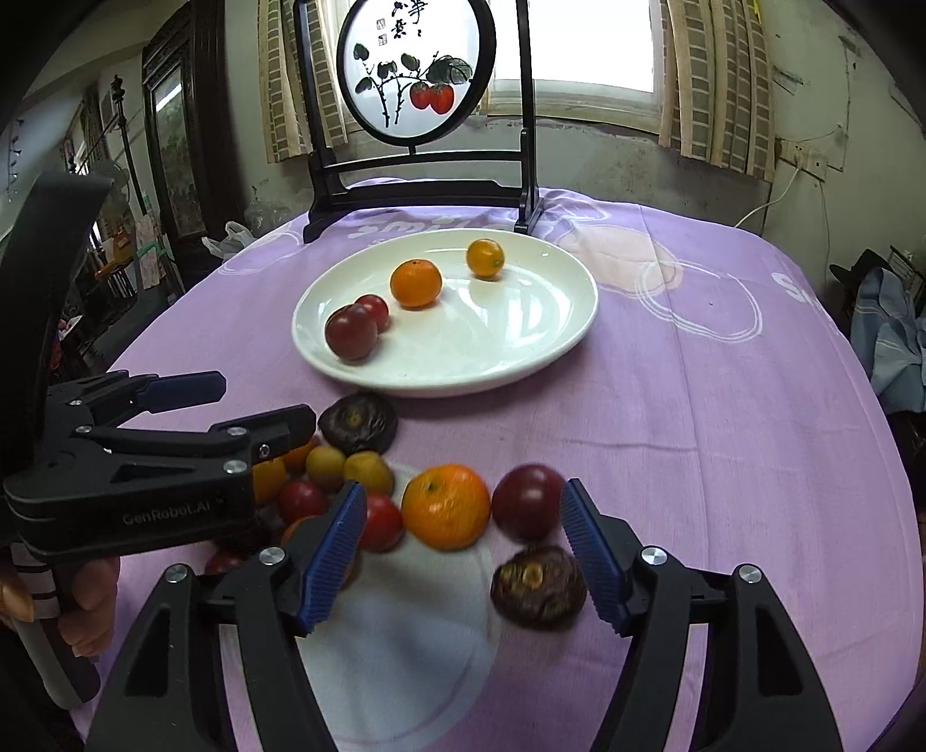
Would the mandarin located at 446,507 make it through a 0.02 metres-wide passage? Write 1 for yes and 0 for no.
0
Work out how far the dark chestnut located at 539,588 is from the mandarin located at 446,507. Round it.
Roughly 5 centimetres in a straight line.
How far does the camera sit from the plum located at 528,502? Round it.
Approximately 15 centimetres.
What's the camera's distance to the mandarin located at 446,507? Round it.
Estimated at 15 centimetres.
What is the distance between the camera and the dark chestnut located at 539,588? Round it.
Around 13 centimetres.
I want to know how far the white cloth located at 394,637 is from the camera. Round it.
Roughly 14 centimetres from the viewpoint.
